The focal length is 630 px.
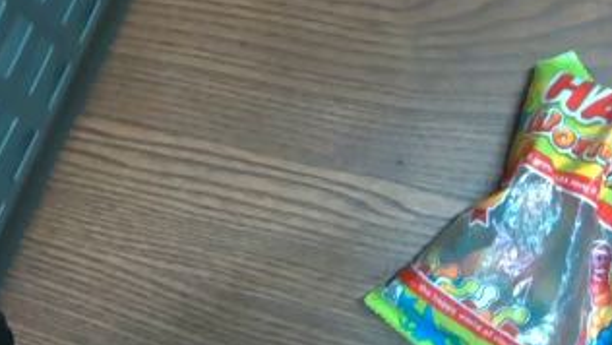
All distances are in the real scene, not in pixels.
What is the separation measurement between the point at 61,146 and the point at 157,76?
65 millimetres

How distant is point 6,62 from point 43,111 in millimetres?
44

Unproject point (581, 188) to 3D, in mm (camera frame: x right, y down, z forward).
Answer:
(119, 7, 267)

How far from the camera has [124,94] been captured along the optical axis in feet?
1.172

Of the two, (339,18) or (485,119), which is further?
(339,18)

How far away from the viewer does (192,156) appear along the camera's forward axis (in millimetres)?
343

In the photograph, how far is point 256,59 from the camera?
1.152 ft

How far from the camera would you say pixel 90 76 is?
0.363 metres

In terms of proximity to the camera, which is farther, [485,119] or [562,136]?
[485,119]

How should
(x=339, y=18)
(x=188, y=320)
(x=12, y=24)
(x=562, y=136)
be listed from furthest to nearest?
1. (x=339, y=18)
2. (x=188, y=320)
3. (x=562, y=136)
4. (x=12, y=24)

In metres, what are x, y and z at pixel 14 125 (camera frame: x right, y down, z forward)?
(-0.128, -0.021, 0.281)

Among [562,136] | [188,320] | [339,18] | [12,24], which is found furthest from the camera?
[339,18]

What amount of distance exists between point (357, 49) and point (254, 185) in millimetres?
93

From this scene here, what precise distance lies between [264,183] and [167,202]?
0.053 meters

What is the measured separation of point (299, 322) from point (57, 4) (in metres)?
0.186

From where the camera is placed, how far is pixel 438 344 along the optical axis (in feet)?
0.922

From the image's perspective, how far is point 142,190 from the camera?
1.122 feet

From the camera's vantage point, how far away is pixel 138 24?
0.367 m

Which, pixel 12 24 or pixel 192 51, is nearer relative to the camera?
pixel 12 24

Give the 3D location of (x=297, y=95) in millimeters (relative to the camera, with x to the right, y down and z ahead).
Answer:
(-4, -42, 342)

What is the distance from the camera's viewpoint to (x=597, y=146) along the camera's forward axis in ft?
0.893

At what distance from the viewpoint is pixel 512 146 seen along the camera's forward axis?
318mm

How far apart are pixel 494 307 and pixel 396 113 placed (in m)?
0.114
